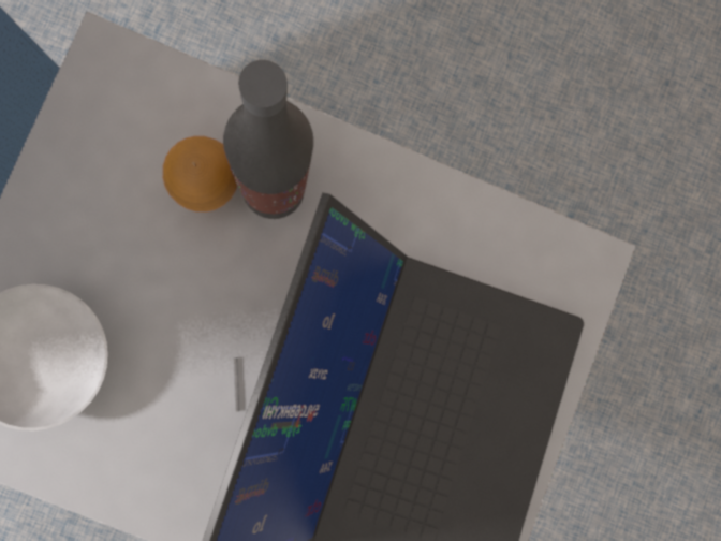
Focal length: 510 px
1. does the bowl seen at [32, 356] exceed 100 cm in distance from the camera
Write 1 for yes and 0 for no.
0
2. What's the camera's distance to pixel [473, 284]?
Approximately 62.3 cm
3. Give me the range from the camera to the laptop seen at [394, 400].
Approximately 60.0 cm
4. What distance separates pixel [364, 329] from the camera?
Approximately 55.2 cm
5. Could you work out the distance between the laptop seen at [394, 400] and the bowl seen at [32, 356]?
Approximately 41.9 cm
